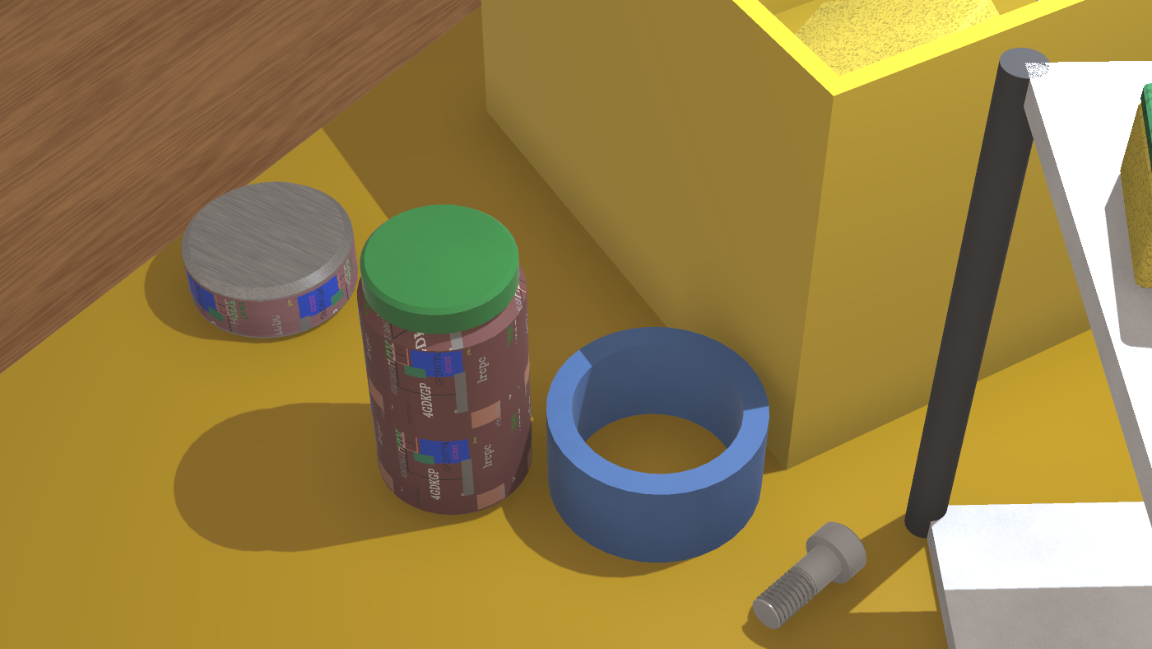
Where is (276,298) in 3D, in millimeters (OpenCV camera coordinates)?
(-145, -13, 867)

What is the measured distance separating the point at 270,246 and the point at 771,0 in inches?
13.89

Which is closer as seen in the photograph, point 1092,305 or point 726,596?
point 1092,305

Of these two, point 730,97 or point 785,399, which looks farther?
point 785,399

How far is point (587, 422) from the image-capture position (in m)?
0.835

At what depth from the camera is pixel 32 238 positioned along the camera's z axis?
213.9cm

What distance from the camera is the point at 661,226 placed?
0.856m

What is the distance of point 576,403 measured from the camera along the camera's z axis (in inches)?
31.92

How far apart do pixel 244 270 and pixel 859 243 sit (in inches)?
12.11

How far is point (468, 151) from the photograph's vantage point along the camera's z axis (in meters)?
0.988

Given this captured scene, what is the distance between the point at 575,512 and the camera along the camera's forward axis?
795 millimetres

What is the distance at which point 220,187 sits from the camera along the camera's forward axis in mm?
2200

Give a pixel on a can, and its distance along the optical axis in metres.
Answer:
(270, 259), 0.879 metres

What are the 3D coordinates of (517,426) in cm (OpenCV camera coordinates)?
(-2.6, 4.5, 78.8)

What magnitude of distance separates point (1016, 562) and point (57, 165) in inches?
67.01

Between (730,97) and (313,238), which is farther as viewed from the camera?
(313,238)

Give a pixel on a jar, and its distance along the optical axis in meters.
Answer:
(447, 357), 0.732 meters

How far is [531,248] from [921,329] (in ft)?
0.726

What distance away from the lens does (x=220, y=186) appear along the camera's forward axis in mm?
2202
